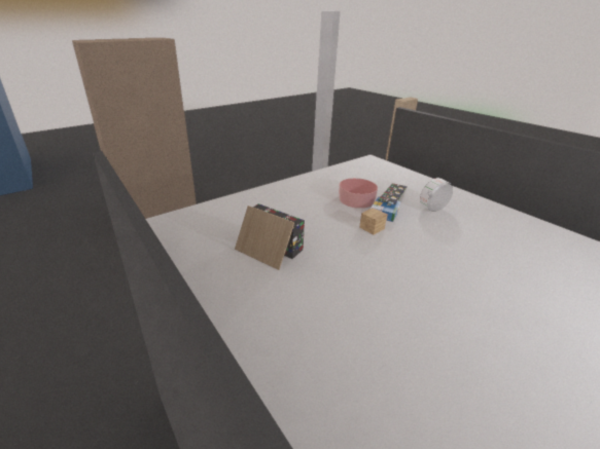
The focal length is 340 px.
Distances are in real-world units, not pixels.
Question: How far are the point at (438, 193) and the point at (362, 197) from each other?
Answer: 19.0 cm

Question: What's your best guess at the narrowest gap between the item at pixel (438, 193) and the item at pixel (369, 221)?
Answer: 14.4 cm

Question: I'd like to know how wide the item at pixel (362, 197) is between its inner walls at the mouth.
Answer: 10.2 cm

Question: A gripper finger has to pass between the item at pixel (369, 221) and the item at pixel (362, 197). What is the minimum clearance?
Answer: 6.7 cm

